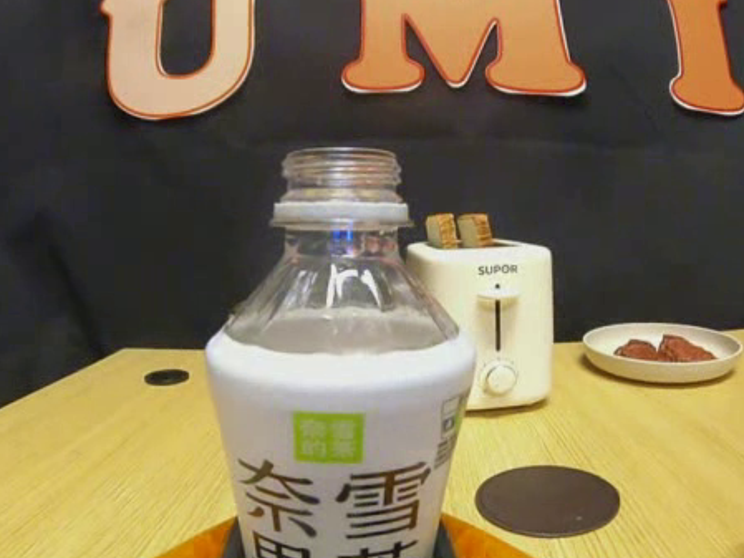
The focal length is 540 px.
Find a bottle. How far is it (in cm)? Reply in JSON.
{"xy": [337, 350], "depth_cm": 9.4}
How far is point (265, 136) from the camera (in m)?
0.728
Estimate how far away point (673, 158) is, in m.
0.665
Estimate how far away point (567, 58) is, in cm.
65.8
